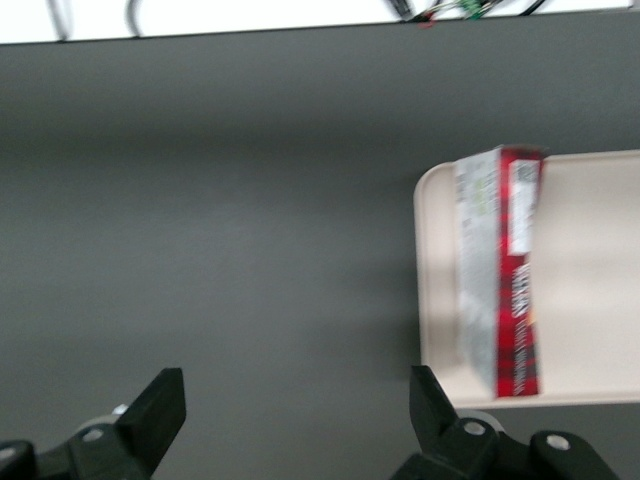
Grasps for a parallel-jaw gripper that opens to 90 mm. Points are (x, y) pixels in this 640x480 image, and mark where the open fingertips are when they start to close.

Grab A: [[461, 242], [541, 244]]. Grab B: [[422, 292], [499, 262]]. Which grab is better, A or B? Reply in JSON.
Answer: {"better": "A", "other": "finger_hits_object"}

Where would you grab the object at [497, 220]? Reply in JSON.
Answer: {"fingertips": [[460, 295], [538, 271]]}

